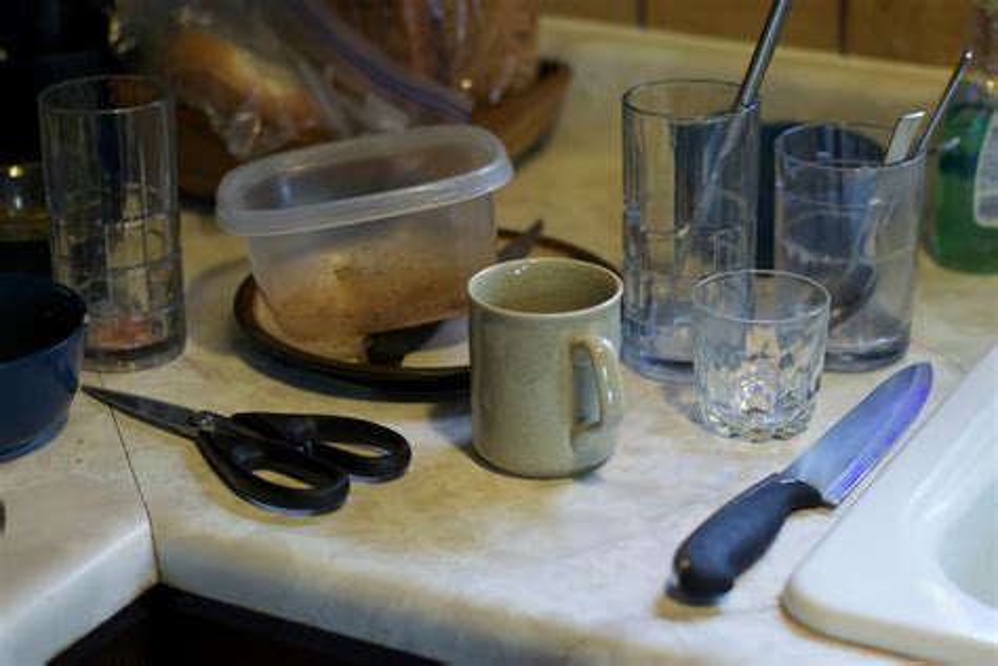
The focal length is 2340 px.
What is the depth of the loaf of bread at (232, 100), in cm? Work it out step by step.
Opposite edges: (181, 28), (293, 142)
True size across the line of sight ~ 10.3 cm
Size in pixels = sqrt((293 - 181)**2 + (142 - 28)**2) = 160 px
Distance = focal length * true size / size in pixels = 2340 * 10.3 / 160 = 150.6 cm
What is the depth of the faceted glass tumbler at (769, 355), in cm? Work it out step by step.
Opposite edges: (761, 269), (761, 441)
True size across the line of sight ~ 9.2 cm
Size in pixels = 441 - 269 = 172 px
Distance = focal length * true size / size in pixels = 2340 * 9.2 / 172 = 125.2 cm
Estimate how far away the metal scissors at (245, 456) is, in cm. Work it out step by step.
Opposite edges: (85, 394), (399, 433)
True size across the line of sight ~ 16.6 cm
Size in pixels = sqrt((399 - 85)**2 + (433 - 394)**2) = 316 px
Distance = focal length * true size / size in pixels = 2340 * 16.6 / 316 = 122.9 cm
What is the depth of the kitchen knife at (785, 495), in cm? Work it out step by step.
Opposite edges: (668, 592), (932, 384)
True size across the line of sight ~ 17.0 cm
Size in pixels = sqrt((932 - 668)**2 + (592 - 384)**2) = 336 px
Distance = focal length * true size / size in pixels = 2340 * 17.0 / 336 = 118.4 cm
